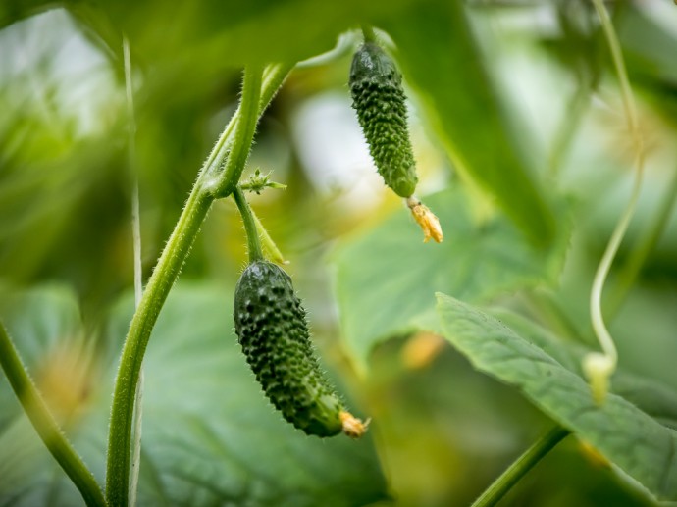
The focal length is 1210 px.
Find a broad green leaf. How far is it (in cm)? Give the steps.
Position in the image: (565, 396)
Edge pixels: (438, 304), (675, 475)
Span in the image = √((675 − 438)² + (475 − 304)²) = 292 px
Physical span ≈ 9.9 cm
Depth = focal length × physical span / span in the image = 1210 × 9.9 / 292 = 41.0 cm
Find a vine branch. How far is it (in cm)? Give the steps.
Position in the image: (177, 260)
Edge pixels: (106, 495), (259, 72)
Span in the image = √((259 − 106)² + (495 − 72)²) = 450 px
Physical span ≈ 15.8 cm
Depth = focal length × physical span / span in the image = 1210 × 15.8 / 450 = 42.5 cm
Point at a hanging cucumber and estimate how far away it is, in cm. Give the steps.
Position in the image: (285, 345)
Edge pixels: (235, 192), (324, 435)
Span in the image = √((324 − 235)² + (435 − 192)²) = 259 px
Physical span ≈ 8.6 cm
Depth = focal length × physical span / span in the image = 1210 × 8.6 / 259 = 40.2 cm
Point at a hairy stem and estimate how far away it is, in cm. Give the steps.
Position in the image: (241, 133)
Edge pixels: (226, 196), (258, 69)
Span in the image = √((258 − 226)² + (196 − 69)²) = 131 px
Physical span ≈ 4.5 cm
Depth = focal length × physical span / span in the image = 1210 × 4.5 / 131 = 41.6 cm
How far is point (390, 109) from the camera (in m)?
0.42
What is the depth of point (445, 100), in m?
0.36
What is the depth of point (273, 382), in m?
0.40
